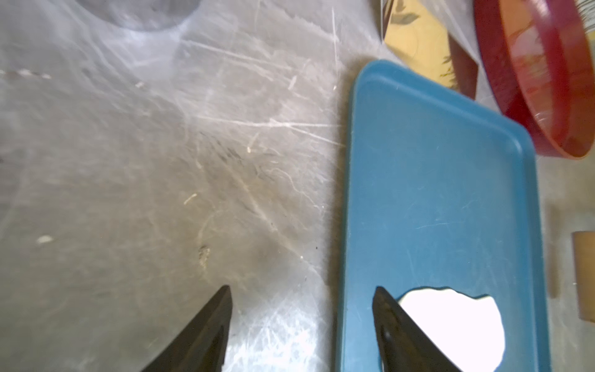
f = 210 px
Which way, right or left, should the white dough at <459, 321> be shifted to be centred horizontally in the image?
Left.
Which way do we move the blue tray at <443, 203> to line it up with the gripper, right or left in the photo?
Left.
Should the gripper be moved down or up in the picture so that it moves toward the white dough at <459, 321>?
Down.
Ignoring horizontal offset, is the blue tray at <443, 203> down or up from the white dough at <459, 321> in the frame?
Up.
